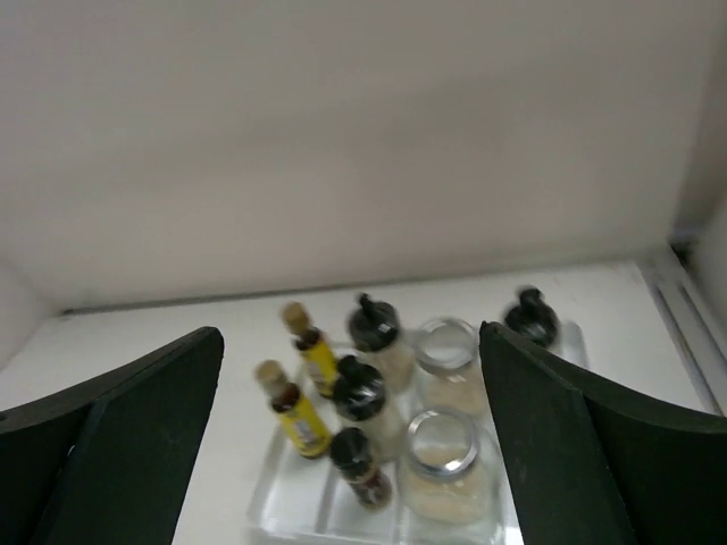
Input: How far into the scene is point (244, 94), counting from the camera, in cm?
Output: 57.0 cm
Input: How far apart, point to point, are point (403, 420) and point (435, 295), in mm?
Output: 221 mm
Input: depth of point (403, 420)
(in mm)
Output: 509 mm
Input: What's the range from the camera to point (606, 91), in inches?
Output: 20.4 in
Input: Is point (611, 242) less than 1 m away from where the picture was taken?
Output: yes
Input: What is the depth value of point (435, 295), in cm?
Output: 67.3 cm
